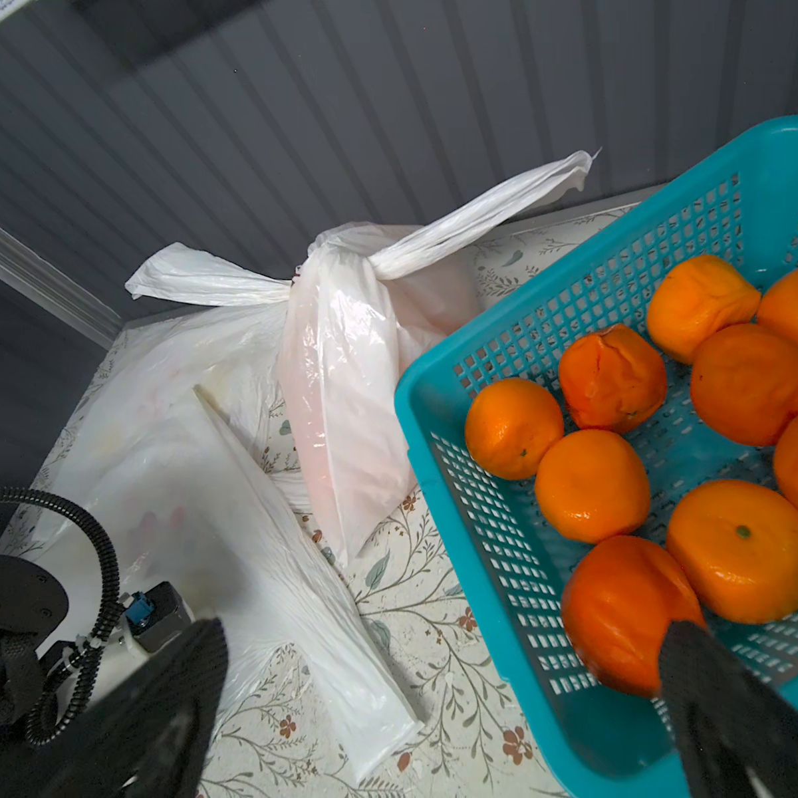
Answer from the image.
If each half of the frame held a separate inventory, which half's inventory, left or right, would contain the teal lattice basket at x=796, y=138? right
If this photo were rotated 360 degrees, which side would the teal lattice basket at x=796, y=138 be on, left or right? right
